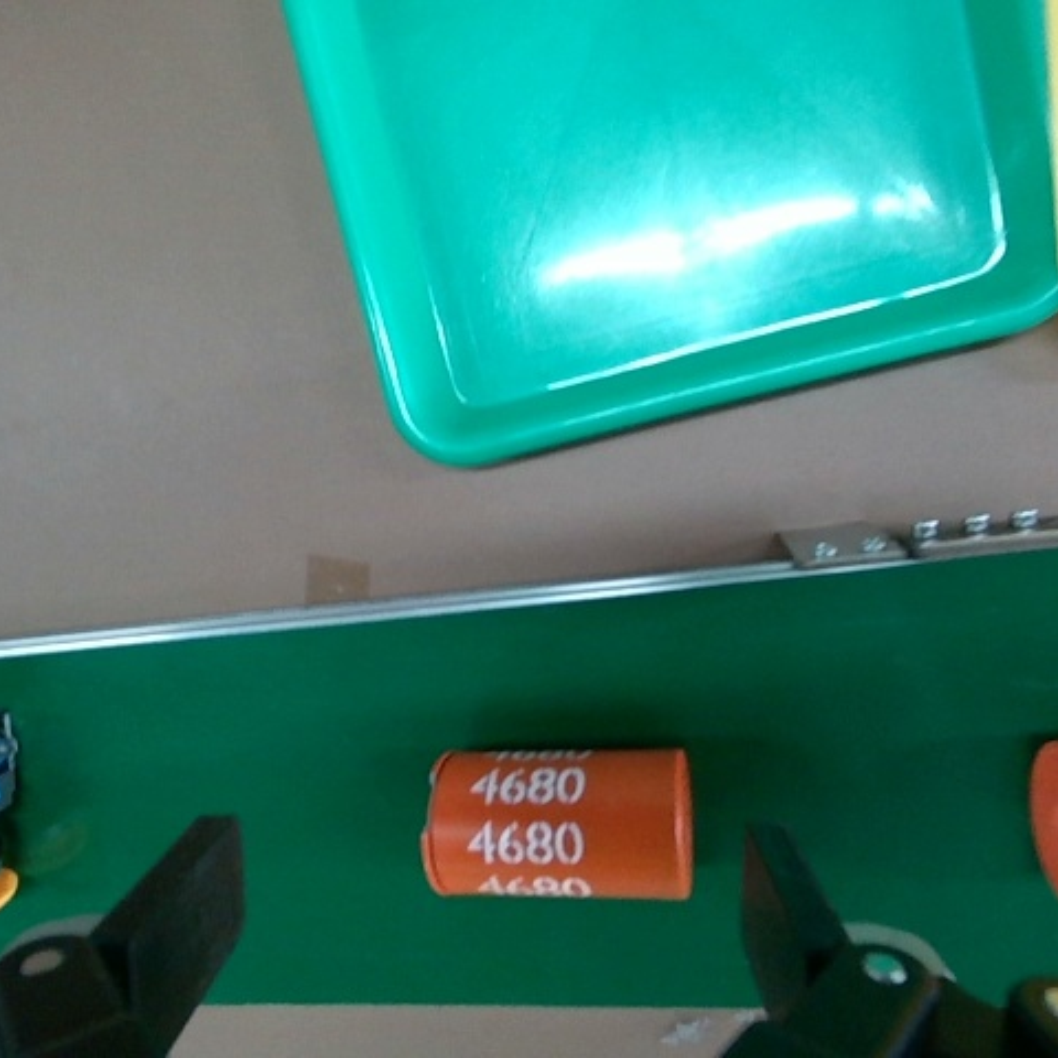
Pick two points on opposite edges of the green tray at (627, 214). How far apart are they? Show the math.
True span ≈ 24.5 cm
Edge pixels: (347, 234), (1049, 185)
Span in pixels = √((1049 - 347)² + (234 - 185)²) = 704 px
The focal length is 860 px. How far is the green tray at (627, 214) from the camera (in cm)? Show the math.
Distance = focal length × true span / span in pixels = 860 × 24.5 / 704 = 29.9 cm
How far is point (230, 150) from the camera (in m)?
0.353
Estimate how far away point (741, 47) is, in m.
0.308
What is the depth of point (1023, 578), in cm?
25.4
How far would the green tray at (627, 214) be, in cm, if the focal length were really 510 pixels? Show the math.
Distance = focal length × true span / span in pixels = 510 × 24.5 / 704 = 17.7 cm
